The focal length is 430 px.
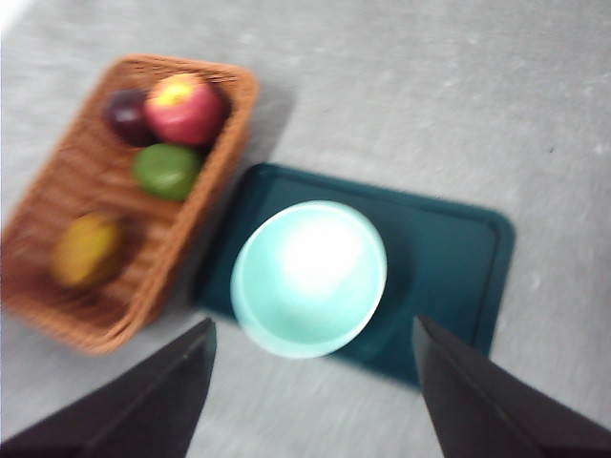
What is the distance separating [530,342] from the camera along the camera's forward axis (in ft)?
1.100

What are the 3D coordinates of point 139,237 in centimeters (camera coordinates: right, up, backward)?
(-17.8, -1.0, -44.3)

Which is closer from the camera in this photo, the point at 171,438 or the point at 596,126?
the point at 171,438

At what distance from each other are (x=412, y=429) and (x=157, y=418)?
290 millimetres

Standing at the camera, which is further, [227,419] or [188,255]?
[188,255]

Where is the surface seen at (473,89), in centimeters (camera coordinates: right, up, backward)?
(16.1, 14.0, -43.7)

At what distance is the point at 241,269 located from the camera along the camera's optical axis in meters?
0.351

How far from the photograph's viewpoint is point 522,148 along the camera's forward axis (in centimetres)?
40.0

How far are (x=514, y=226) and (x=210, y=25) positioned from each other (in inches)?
17.71

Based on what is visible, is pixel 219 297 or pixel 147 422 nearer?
pixel 147 422

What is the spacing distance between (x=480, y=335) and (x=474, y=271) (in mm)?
53

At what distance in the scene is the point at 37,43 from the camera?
63.8cm

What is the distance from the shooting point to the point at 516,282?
1.163 feet

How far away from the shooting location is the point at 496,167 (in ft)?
1.306

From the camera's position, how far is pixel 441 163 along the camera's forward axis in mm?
411

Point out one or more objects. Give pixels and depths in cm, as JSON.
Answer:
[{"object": "wicker basket", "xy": [57, 287], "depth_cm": 43.7}, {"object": "bowl", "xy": [310, 279], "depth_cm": 38.8}, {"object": "dark purple fruit", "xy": [127, 114], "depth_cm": 43.9}, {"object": "dark tray", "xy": [449, 262], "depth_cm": 37.1}, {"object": "red apple", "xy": [186, 107], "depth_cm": 41.3}]

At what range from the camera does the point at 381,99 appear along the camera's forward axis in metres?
0.456

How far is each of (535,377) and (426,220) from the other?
150mm
